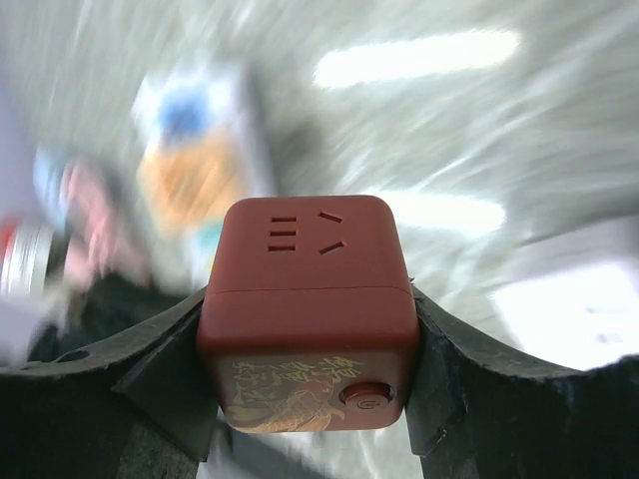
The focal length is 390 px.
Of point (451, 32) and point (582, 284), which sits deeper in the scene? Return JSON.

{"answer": "point (451, 32)"}

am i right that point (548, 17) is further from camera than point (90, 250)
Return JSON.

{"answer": false}

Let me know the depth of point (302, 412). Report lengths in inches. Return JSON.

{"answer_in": 4.4}

